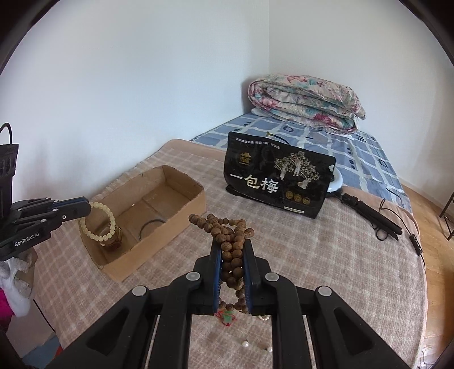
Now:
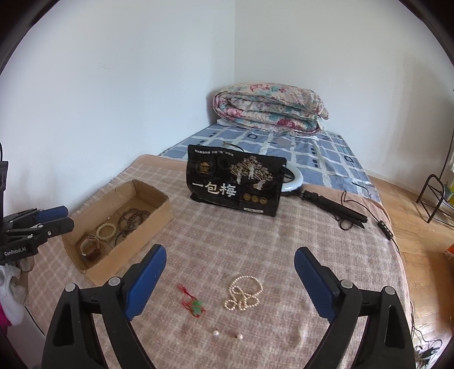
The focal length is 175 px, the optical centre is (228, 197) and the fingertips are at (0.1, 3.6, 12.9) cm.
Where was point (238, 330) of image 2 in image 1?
[269, 342]
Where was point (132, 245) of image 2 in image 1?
[159, 238]
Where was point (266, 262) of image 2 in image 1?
[304, 268]
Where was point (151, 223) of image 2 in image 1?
[183, 215]
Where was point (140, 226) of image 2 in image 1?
[171, 218]
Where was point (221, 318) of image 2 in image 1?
[252, 328]
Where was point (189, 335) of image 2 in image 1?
[215, 345]
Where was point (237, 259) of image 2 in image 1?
[274, 264]
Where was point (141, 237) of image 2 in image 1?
[170, 230]
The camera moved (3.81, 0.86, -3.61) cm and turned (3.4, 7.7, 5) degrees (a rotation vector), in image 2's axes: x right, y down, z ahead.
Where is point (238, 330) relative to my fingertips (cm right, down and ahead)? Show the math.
In image 1: (269, 342)
Lens distortion: too large to triangulate
Depth by eye ~ 21.3 cm
Right of the camera ~ 1.6 cm
Down from the camera ~ 20.7 cm
Offset = (right, down, depth) - fingertips = (1.6, 20.7, 21.3) - (0.1, 3.6, 12.9) = (1.5, 17.1, 8.4) cm
If I closed now, would that point be between the fingertips? no
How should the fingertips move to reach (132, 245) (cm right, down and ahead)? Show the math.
In image 1: (159, 238)
Lens distortion: too large to triangulate
Depth by eye ~ 30.2 cm
Right of the camera ~ -19.2 cm
Down from the camera ~ 9.5 cm
Offset = (right, down, depth) - fingertips = (-19.2, 9.5, 30.2) - (0.1, 3.6, 12.9) = (-19.3, 5.9, 17.3) cm
If I closed now, would that point be between the fingertips? no
